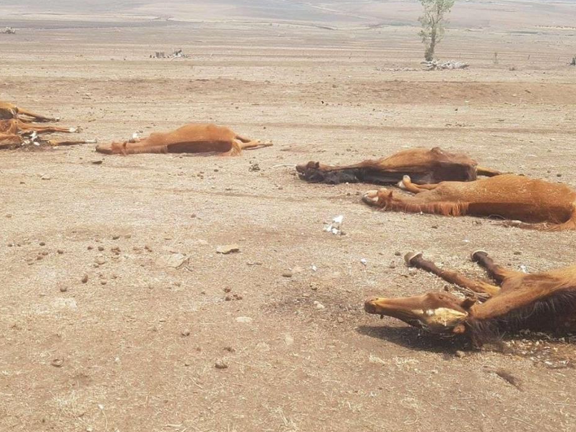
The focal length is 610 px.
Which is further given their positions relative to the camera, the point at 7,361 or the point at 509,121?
the point at 509,121

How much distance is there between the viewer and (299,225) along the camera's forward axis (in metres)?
7.46

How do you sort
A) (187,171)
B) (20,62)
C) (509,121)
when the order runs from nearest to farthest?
1. (187,171)
2. (509,121)
3. (20,62)

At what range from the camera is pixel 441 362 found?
4.63m

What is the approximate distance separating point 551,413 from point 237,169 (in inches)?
280

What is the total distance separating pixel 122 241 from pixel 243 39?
50.0 meters

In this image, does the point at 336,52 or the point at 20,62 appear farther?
the point at 336,52

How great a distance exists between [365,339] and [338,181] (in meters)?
4.71

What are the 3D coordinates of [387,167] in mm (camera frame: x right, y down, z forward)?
(1534, -748, 9319)

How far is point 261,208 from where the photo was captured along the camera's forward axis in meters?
8.07

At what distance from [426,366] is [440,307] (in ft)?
1.50

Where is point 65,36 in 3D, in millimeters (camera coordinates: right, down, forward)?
(-18703, -15043, 51041)

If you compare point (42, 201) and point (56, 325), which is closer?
point (56, 325)

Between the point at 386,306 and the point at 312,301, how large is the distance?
2.84ft

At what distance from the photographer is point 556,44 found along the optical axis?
201 feet

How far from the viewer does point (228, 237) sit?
695 centimetres

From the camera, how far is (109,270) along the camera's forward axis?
19.6ft

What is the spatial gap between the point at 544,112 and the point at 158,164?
38.7ft

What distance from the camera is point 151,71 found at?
26.0m

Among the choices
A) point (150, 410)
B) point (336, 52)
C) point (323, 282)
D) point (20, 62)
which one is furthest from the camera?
point (336, 52)

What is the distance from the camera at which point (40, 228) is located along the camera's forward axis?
707 centimetres

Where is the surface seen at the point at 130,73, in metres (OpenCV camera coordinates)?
(-6.39, -5.80, 24.68)

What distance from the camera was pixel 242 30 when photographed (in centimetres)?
6745
